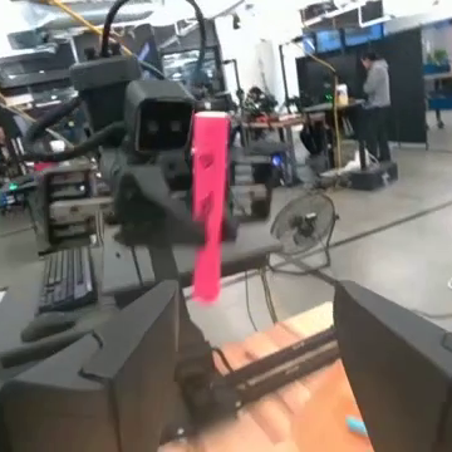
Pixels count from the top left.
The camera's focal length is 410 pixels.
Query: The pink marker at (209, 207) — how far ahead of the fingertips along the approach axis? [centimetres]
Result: About 14.5 centimetres
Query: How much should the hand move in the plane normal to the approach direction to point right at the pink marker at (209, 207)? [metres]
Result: 0.018 metres left and 0.021 metres down
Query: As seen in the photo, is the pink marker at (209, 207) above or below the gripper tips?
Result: Above
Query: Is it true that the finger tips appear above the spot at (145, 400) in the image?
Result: Yes
